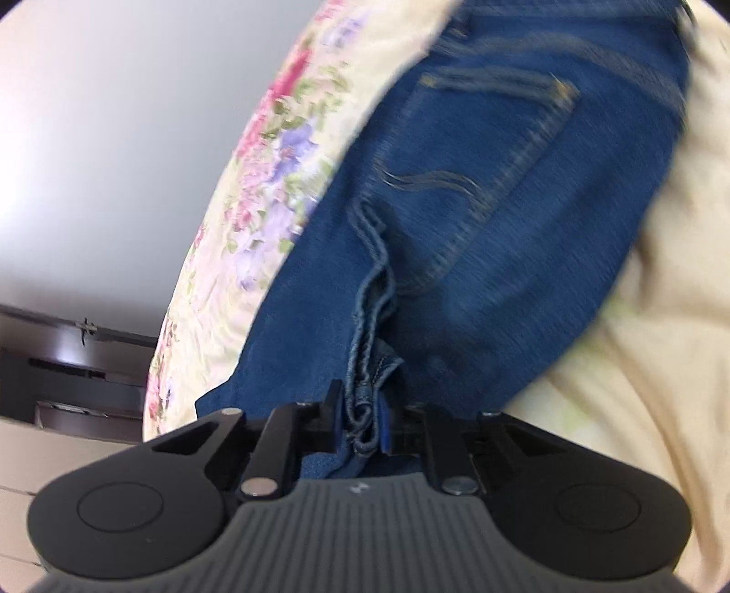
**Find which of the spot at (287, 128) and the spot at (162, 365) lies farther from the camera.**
The spot at (162, 365).

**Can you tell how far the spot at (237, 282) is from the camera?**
0.459 m.

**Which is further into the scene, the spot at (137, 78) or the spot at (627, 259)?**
The spot at (137, 78).

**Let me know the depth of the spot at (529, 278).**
0.147 m.

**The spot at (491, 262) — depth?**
0.164 m.

